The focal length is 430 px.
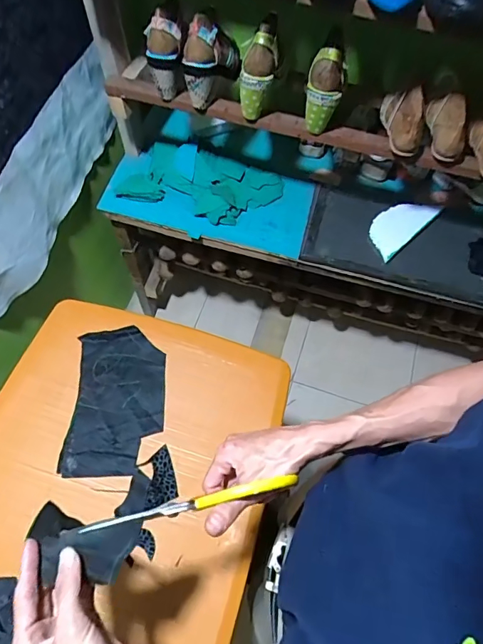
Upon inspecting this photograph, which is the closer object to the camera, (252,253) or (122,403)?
(122,403)

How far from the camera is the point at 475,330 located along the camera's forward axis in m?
1.23

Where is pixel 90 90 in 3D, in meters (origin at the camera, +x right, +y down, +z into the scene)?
(-0.357, -0.548, 1.027)

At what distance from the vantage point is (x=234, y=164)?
1.11m

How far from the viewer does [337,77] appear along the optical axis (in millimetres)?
774

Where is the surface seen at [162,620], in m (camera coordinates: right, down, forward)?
(-0.110, 0.415, 0.603)

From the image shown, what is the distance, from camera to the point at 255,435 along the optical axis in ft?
1.53

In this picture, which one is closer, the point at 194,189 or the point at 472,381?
the point at 472,381

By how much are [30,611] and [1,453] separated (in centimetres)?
42.1

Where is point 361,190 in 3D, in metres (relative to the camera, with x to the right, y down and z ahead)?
(0.313, -0.343, 1.130)

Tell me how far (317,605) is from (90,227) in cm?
108.9

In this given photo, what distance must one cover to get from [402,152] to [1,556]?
0.96m

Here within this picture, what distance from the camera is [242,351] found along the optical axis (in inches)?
31.49

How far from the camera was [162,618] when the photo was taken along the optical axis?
1.981 ft

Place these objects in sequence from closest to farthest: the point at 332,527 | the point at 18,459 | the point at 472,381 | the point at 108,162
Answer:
the point at 332,527 < the point at 472,381 < the point at 18,459 < the point at 108,162

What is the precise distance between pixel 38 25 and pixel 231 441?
0.85 meters

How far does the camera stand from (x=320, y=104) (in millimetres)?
777

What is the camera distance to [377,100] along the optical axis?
928 mm

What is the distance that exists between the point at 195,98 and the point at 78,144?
1.122ft

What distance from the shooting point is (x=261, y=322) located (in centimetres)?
168.1

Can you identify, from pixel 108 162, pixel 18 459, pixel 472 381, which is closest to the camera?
pixel 472 381

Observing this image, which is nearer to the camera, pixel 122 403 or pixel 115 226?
pixel 122 403

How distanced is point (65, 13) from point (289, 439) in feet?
2.93
